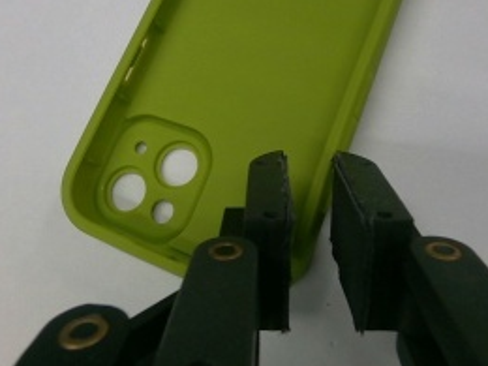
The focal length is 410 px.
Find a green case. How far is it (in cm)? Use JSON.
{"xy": [243, 81], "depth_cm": 13.1}
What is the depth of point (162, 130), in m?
0.13
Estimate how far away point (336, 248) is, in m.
0.09
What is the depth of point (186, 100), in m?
0.13
